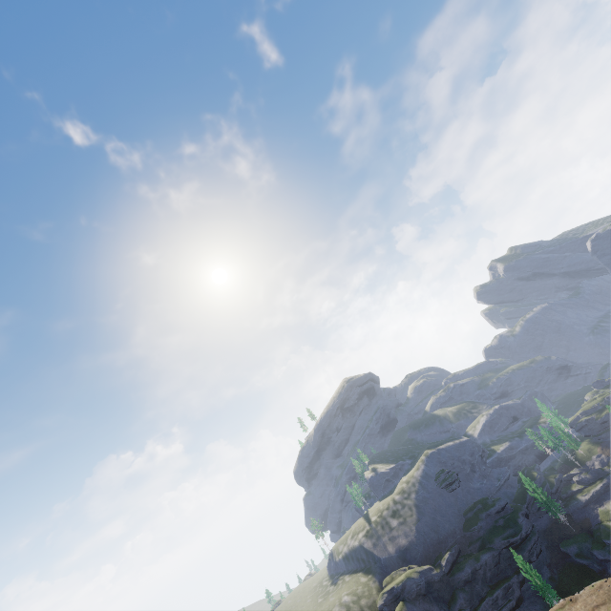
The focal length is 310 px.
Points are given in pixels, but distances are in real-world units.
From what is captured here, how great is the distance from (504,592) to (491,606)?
4.44 m

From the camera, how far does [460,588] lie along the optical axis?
71312 mm

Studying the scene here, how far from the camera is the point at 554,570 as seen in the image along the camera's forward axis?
72438mm

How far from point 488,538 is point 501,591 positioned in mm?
10739

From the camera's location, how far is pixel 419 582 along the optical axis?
70750 millimetres

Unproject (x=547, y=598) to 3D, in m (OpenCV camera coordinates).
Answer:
(48.62, 58.79, 61.38)

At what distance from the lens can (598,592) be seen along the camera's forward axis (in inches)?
1430

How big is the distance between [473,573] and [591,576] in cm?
2421

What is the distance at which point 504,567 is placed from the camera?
73625 mm

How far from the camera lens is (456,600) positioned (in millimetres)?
69500

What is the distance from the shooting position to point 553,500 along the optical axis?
77312 millimetres

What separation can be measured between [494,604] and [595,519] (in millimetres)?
32827

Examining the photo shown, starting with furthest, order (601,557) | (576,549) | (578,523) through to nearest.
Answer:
(578,523) > (576,549) > (601,557)

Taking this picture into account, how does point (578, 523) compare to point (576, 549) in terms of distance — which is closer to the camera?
point (576, 549)

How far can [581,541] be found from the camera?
2830 inches

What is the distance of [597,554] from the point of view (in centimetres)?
6788

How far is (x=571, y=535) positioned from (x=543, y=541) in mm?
6833

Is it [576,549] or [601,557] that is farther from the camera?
[576,549]

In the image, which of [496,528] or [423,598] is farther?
[496,528]

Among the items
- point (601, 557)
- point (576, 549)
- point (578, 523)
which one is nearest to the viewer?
point (601, 557)

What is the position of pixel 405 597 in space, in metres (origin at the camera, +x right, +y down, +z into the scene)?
(22.76, 66.53, 69.69)

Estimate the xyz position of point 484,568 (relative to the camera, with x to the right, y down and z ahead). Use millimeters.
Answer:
(42590, 62579, 72688)

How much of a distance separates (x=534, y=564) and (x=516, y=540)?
900 centimetres
